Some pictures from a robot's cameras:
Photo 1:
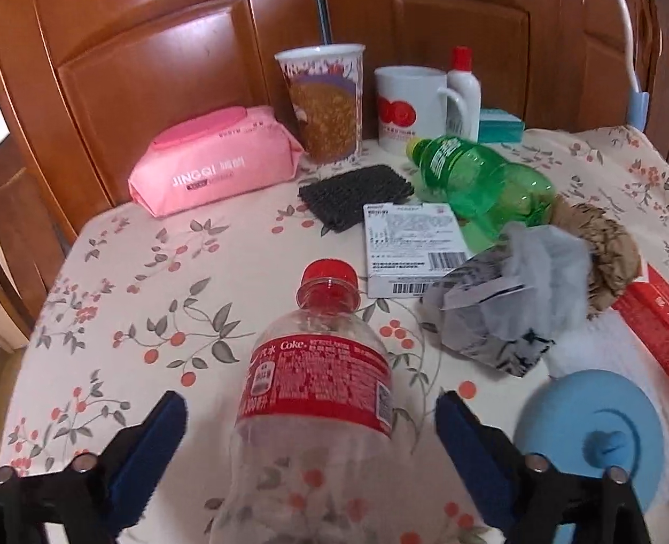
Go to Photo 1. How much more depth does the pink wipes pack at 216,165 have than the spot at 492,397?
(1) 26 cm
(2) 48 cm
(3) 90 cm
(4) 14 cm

(4) 14 cm

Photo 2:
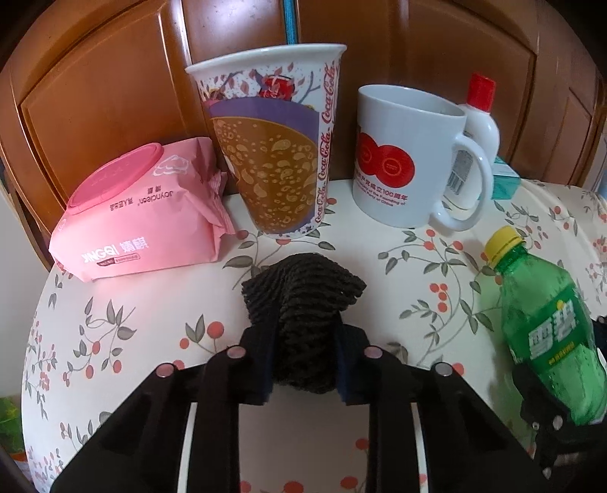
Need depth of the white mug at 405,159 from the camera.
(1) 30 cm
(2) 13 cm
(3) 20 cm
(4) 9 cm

(2) 13 cm

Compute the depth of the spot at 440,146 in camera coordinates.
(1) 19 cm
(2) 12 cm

(2) 12 cm

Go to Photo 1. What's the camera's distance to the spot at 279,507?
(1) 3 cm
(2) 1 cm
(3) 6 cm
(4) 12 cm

(4) 12 cm

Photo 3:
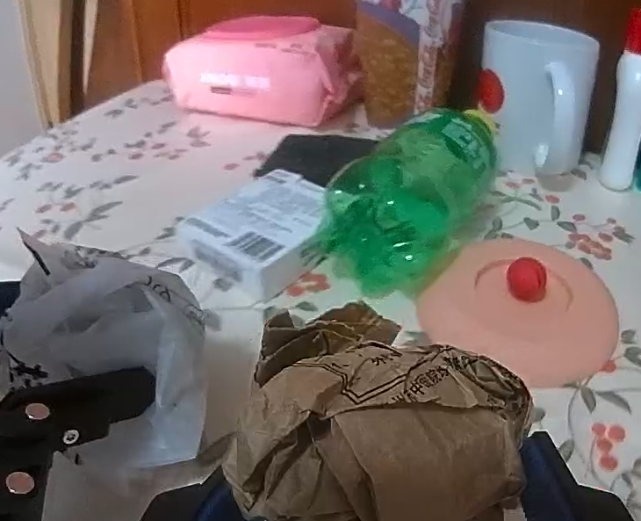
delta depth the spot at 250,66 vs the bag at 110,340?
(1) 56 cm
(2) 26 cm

(2) 26 cm

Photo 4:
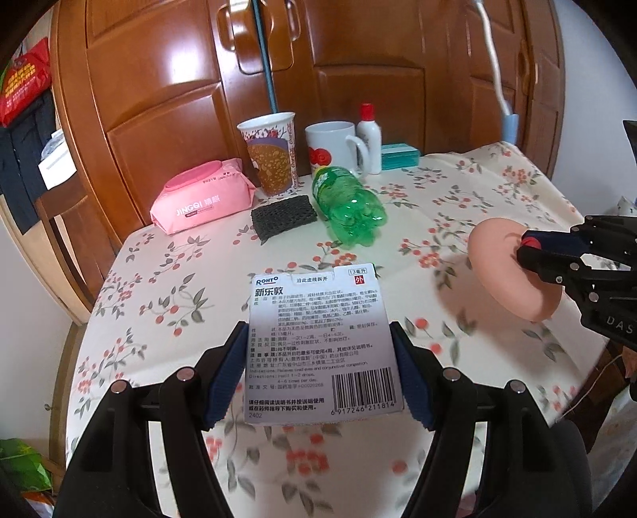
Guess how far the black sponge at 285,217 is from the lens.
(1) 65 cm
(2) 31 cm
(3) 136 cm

(2) 31 cm

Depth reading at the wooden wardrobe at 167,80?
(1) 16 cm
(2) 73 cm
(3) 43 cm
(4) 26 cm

(4) 26 cm

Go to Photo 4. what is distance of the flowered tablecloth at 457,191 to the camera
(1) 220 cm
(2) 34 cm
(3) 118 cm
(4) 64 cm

(2) 34 cm

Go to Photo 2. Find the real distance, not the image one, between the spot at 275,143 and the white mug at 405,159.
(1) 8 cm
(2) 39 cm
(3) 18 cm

(1) 8 cm

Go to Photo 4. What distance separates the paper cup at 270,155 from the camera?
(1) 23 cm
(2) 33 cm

(2) 33 cm

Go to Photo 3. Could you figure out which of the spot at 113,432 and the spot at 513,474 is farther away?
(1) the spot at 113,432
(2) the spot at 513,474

(1) the spot at 113,432

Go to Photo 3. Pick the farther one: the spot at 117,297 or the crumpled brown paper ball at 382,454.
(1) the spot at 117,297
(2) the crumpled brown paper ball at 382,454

(1) the spot at 117,297

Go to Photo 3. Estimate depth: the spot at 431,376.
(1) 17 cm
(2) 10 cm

(2) 10 cm

